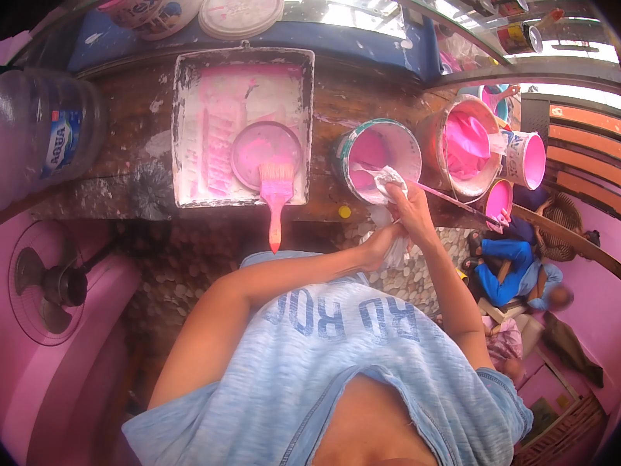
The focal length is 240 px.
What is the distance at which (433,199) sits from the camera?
2.100 ft

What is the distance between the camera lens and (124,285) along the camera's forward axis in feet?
3.403

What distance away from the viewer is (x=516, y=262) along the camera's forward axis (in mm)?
1333

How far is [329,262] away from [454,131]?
1.457 ft

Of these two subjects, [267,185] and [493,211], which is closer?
[267,185]

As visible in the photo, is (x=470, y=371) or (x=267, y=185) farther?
(x=267, y=185)

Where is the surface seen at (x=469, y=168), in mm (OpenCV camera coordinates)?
(390, -158, 475)

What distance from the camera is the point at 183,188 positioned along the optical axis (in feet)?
1.497

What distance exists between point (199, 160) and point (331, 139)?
0.300 metres

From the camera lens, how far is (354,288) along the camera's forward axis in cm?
30.9

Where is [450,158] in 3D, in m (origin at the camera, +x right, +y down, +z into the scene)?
(0.366, -0.194, 0.524)

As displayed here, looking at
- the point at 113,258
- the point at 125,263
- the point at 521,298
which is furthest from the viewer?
the point at 521,298

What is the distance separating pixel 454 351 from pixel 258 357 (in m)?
0.192

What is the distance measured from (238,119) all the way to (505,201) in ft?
2.476

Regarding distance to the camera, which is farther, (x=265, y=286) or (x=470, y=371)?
(x=265, y=286)

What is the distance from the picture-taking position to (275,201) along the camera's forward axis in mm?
474

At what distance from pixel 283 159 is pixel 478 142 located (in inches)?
18.04

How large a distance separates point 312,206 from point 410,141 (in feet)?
0.924

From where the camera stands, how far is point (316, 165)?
21.46 inches

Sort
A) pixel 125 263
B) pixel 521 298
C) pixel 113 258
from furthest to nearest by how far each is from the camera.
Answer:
1. pixel 521 298
2. pixel 125 263
3. pixel 113 258

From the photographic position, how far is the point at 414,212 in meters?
0.350

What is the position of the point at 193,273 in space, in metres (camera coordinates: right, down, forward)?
(-0.733, 0.252, 1.357)

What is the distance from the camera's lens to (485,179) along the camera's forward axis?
0.486m
